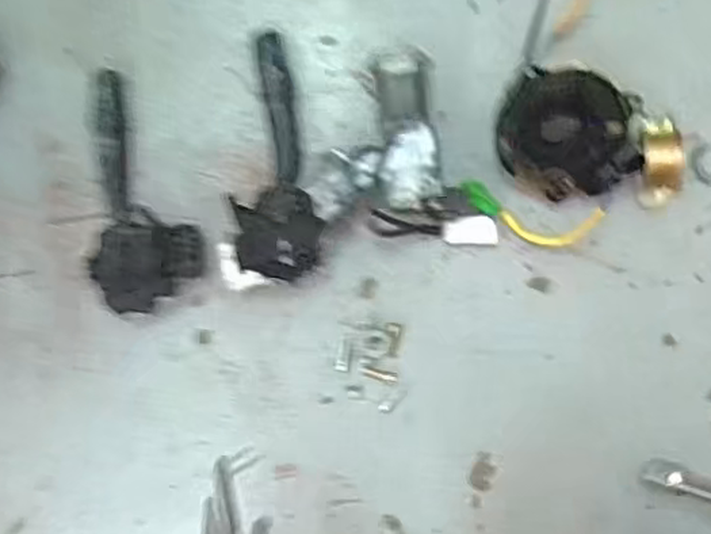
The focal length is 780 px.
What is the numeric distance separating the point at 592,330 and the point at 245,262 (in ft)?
0.907

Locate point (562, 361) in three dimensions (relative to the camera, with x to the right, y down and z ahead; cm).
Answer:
(16.3, 7.4, 62.3)

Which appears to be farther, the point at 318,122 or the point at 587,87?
the point at 318,122

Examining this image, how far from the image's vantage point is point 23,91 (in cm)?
61.8

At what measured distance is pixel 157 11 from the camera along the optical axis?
63.0 centimetres

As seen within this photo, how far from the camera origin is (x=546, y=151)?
0.588m

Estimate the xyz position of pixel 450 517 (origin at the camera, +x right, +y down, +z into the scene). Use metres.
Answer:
(0.075, 0.199, 0.625)

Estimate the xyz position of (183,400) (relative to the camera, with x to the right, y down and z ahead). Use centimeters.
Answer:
(-14.2, 11.0, 63.6)

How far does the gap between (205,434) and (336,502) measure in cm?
12.1

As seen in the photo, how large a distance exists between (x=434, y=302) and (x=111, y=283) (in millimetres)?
259

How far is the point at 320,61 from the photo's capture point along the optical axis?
62.1cm

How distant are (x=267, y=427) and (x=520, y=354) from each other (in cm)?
21.3

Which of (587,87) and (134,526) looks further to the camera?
(134,526)

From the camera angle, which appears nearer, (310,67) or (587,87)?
(587,87)

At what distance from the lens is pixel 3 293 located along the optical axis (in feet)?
2.085

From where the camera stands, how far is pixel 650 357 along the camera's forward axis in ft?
2.026

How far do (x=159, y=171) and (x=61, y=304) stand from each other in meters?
0.138

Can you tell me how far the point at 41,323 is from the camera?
63.8 centimetres

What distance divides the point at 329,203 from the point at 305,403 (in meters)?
0.167

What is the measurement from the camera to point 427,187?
57.3cm

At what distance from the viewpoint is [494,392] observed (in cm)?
62.4
